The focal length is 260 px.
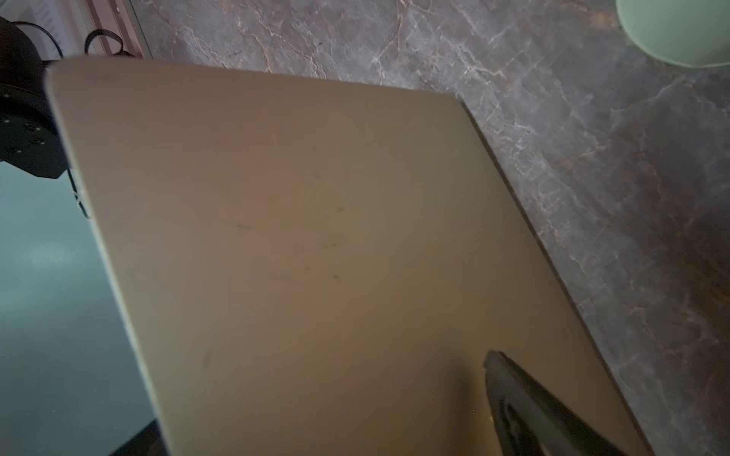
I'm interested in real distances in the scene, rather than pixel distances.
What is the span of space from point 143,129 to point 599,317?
0.899ft

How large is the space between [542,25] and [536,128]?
72 mm

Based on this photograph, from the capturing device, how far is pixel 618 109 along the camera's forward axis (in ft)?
0.59

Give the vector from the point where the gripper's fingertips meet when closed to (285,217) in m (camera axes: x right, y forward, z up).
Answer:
(-0.024, -0.013, 0.052)

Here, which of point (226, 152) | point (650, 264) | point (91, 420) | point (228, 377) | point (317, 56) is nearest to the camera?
point (228, 377)

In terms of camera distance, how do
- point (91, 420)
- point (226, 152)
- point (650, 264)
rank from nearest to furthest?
point (226, 152), point (650, 264), point (91, 420)

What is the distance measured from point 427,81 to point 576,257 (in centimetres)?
17.1

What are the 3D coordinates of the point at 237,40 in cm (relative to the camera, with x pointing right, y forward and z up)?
(-12.5, 25.8, 17.3)

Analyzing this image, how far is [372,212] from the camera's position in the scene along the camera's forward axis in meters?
0.10

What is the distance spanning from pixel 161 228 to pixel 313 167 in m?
0.05

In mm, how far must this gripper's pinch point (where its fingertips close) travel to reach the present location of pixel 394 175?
77

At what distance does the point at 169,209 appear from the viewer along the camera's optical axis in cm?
6.9

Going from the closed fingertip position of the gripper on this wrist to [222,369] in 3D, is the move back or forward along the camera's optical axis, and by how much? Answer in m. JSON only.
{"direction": "back", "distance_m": 0.036}

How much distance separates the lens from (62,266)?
0.31 meters

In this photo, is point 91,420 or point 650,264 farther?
point 91,420

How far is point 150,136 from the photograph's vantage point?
0.07m

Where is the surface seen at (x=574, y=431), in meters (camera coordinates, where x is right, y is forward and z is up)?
(0.051, 0.060, -0.046)

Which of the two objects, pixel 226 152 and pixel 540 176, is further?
pixel 540 176

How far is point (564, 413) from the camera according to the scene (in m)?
0.07

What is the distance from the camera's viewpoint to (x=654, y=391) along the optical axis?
0.576 ft

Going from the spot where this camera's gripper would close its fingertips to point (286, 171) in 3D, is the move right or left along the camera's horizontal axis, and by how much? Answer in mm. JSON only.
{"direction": "left", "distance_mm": 26}

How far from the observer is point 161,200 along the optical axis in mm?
69

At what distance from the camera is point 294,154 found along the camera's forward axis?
0.307 ft

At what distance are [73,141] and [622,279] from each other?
0.29m

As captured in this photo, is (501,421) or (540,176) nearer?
(501,421)

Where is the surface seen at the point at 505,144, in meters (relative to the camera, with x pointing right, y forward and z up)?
(0.113, 0.198, 0.057)

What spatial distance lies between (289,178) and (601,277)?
0.739 feet
